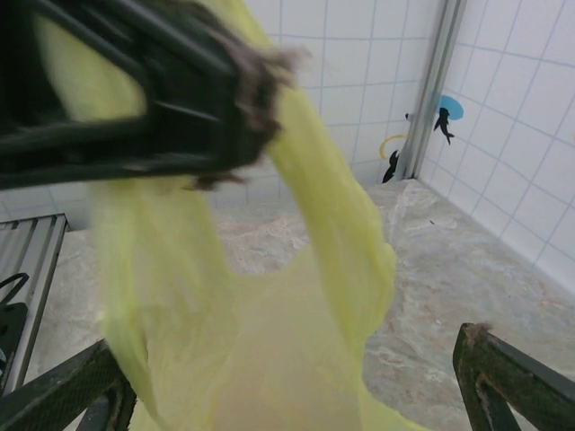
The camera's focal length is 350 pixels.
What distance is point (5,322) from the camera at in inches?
16.9 inches
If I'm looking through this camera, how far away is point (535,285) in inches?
20.9 inches
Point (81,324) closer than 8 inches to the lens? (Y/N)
N
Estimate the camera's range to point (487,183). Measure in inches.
25.9 inches
